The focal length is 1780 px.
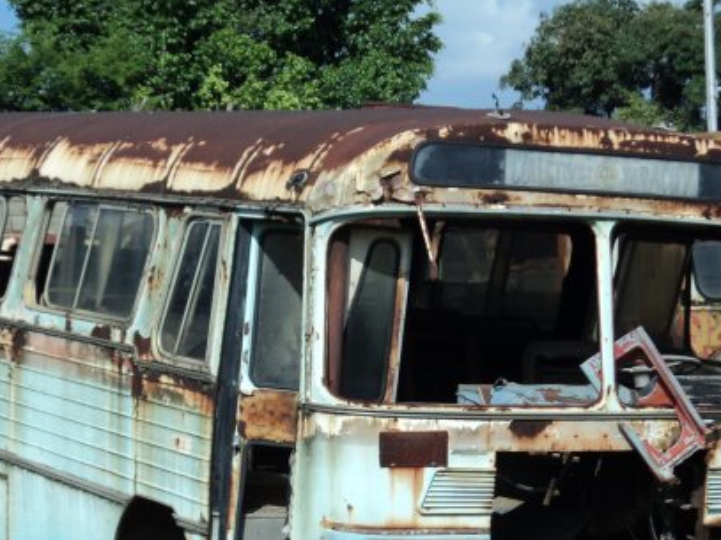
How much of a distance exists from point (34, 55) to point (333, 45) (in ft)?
22.6

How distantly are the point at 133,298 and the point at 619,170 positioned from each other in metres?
2.38

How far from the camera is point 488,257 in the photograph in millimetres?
8015

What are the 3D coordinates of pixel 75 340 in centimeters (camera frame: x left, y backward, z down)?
(138, -854, 34)

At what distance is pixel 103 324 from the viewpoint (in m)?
8.34

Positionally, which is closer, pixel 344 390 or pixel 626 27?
pixel 344 390

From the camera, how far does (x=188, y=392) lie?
24.7ft

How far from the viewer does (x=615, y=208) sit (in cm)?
707

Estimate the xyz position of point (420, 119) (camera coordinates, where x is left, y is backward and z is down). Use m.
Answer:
(-0.24, -7.12, -0.60)

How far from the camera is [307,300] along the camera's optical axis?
684cm

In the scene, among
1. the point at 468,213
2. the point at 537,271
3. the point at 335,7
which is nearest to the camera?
the point at 468,213

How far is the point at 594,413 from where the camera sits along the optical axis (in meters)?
6.95

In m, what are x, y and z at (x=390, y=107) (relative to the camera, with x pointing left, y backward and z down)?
(-0.14, -8.43, -0.77)

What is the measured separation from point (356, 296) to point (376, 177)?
47 centimetres

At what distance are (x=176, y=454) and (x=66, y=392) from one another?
117 cm

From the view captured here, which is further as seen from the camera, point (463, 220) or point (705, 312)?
point (705, 312)

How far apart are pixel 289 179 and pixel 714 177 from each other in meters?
1.74

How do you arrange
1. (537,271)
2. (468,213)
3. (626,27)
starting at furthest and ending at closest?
(626,27), (537,271), (468,213)

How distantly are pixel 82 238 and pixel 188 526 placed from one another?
1.85 m

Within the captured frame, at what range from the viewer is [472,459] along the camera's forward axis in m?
6.77

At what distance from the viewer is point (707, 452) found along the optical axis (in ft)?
23.5

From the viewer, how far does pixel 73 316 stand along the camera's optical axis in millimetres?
8668

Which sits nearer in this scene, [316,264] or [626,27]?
[316,264]
